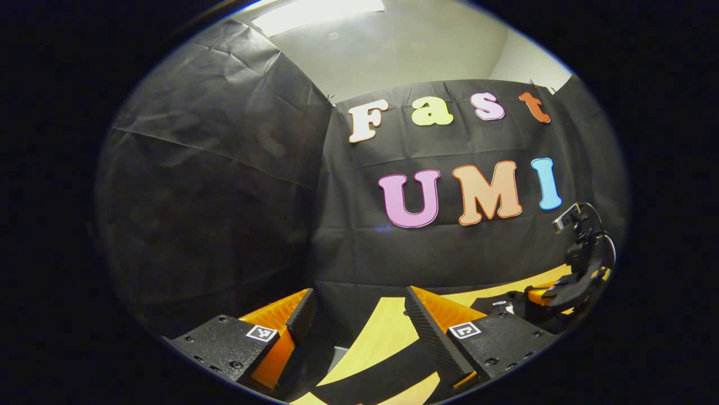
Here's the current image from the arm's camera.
From the viewpoint of this photo, the table @ (382,332) is 0.385 m away.
From the viewpoint of this photo, pixel (349,111) is 1.044 m away.
From the viewpoint of this photo, pixel (475,161) is 0.677 m away.
From the viewpoint of this photo, pixel (253,115) is 0.432 m away.
From the viewpoint of this photo, pixel (215,237) is 0.325 m away.
From the viewpoint of this photo, pixel (509,206) is 0.594 m away.
